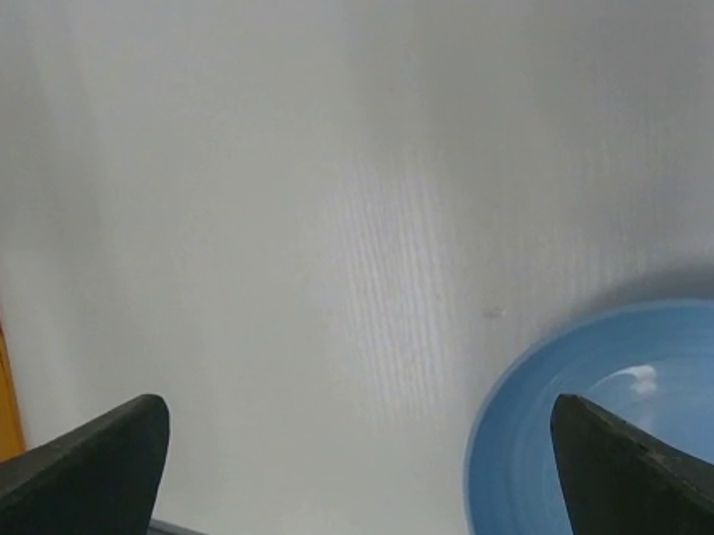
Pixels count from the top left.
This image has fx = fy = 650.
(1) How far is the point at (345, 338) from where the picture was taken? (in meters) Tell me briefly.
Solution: Measured from the camera, the point at (345, 338) is 0.351 m away.
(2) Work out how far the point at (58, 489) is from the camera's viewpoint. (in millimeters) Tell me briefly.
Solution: The camera is separated from the point at (58, 489) by 95 mm.
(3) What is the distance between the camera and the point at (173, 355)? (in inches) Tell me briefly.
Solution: From where the picture was taken, the point at (173, 355) is about 17.1 in away.
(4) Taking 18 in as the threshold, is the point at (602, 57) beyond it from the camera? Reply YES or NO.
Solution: NO
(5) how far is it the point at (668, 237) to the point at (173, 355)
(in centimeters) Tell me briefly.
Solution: The 3D distance between the point at (668, 237) and the point at (173, 355) comes to 31.3 cm.
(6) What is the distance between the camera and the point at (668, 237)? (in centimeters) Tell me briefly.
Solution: Seen from the camera, the point at (668, 237) lies at a depth of 25.2 cm.
